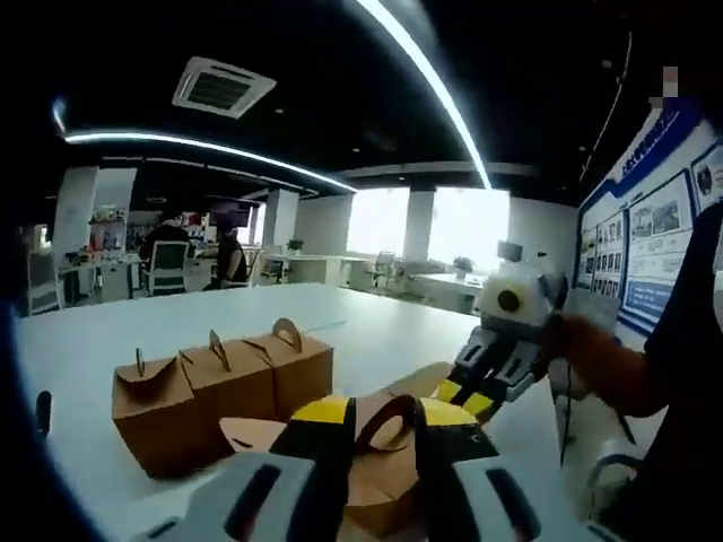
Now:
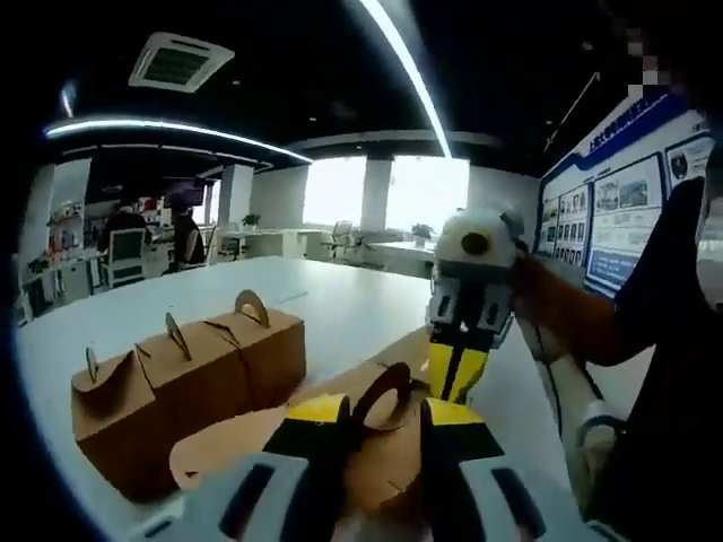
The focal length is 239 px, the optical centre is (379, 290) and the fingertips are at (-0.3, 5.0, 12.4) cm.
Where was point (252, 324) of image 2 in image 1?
[286, 347]
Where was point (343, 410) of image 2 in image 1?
[350, 412]
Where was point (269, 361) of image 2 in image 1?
[297, 381]
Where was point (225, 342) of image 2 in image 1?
[261, 360]
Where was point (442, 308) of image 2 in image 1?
[469, 354]
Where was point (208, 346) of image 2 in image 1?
[245, 361]
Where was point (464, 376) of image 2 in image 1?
[473, 409]
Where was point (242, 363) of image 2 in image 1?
[272, 380]
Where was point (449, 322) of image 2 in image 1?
[469, 366]
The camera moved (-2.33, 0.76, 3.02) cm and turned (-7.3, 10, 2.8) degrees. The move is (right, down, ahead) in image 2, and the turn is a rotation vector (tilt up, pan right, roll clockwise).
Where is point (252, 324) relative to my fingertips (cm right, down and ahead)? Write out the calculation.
Match in image 1: (286, 347)
Lens distortion: too large to triangulate
Depth by eye ~ 24.1 cm
Right of the camera ~ -14.4 cm
Down from the camera ~ 3.9 cm
Offset = (right, down, depth) - fingertips = (-14.4, 3.9, 24.1) - (-0.3, 5.0, 12.4) = (-14.1, -1.1, 11.7) cm
Between the fingers? no
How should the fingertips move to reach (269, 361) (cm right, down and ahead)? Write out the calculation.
Match in image 1: (297, 381)
Lens distortion: too large to triangulate
Depth by eye ~ 23.2 cm
Right of the camera ~ -12.0 cm
Down from the camera ~ 7.8 cm
Offset = (right, down, depth) - fingertips = (-12.0, 7.8, 23.2) - (-0.3, 5.0, 12.4) = (-11.7, 2.8, 10.8) cm
Between the fingers? no
